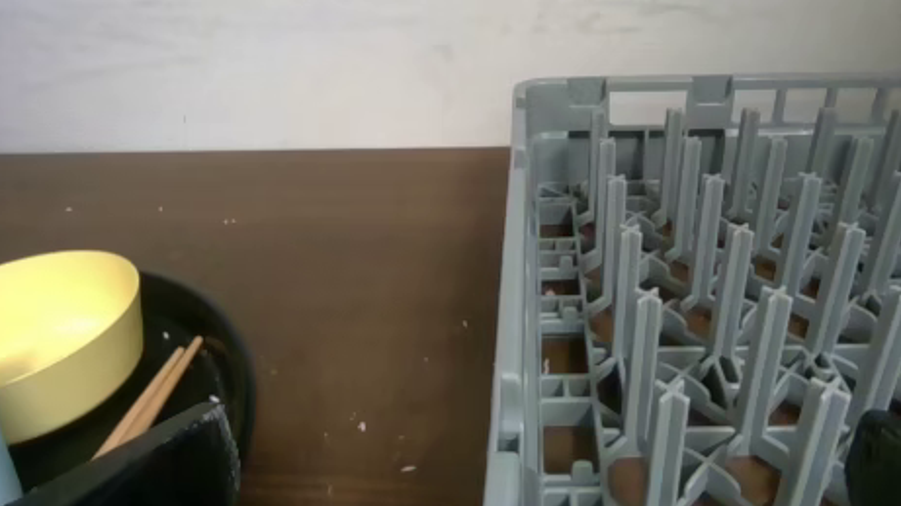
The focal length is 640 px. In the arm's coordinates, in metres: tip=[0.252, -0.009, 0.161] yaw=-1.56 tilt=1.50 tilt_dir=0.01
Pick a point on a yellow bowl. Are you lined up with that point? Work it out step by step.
Yellow bowl: at (30, 337)
Where the gripper would land if lowered straight down: below the image
Error right in the image ~ -0.298 m
Error up in the image ~ 0.216 m
Image right, in the arm's axes = (cos(yaw), sin(yaw)) = (cos(-1.56), sin(-1.56)) = (0.011, -1.000)
Image up, in the arm's axes = (-sin(yaw), cos(yaw)) = (1.000, 0.011)
Move = error right * image right + error up * image up = -0.298 * (0.011, -1.000) + 0.216 * (1.000, 0.011) = (0.213, 0.300) m
Goal = tip + move = (0.252, -0.009) + (0.213, 0.300) = (0.465, 0.291) m
Length of the move = sqrt(0.213**2 + 0.300**2) = 0.368 m
Lined up (within 0.02 m)? 0.368 >= 0.02, so no
